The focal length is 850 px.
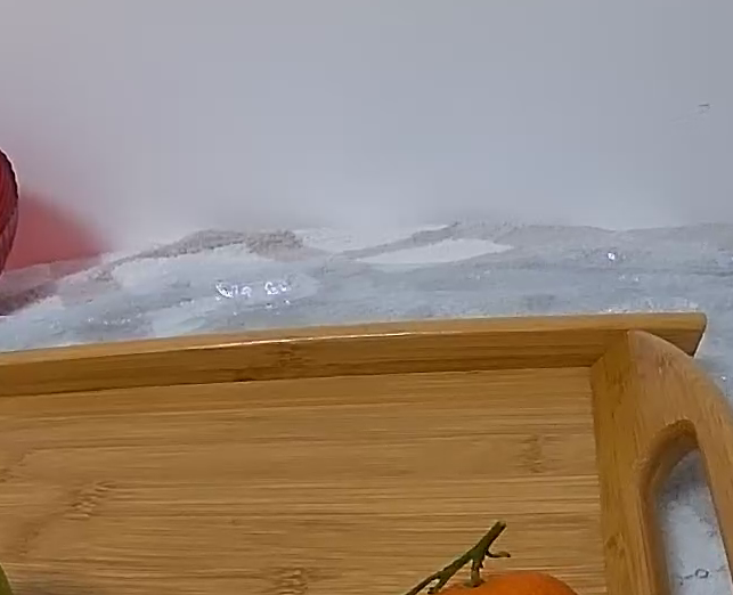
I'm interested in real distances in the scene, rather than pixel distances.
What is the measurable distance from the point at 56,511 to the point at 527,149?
42.7 centimetres

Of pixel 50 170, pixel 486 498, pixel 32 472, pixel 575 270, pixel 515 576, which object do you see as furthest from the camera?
pixel 50 170

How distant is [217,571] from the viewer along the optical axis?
231mm

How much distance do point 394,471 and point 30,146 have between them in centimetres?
51.9

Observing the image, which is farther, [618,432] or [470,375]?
[470,375]

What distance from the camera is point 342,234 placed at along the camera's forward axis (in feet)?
2.040

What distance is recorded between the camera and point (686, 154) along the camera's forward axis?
0.571 meters

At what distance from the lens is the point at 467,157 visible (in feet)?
1.981

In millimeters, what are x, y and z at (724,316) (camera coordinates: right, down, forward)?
(163, 5, 365)

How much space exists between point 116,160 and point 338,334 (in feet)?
1.290

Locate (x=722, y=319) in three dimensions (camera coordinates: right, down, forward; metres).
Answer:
(0.160, 0.007, 0.362)

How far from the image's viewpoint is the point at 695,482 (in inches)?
8.87

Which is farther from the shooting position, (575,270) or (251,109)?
(251,109)

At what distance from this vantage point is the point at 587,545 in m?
0.216

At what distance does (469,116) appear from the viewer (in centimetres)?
59.2

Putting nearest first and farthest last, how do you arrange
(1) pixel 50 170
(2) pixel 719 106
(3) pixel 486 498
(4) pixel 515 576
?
1. (4) pixel 515 576
2. (3) pixel 486 498
3. (2) pixel 719 106
4. (1) pixel 50 170

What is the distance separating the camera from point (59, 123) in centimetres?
64.3

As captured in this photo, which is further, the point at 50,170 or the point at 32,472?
the point at 50,170

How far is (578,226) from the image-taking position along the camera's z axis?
605 millimetres

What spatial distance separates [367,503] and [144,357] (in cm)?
13.6

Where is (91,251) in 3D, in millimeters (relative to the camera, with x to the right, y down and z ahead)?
(-228, -44, 682)

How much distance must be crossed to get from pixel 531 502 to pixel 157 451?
0.136m

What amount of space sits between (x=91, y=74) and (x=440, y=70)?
0.267 m
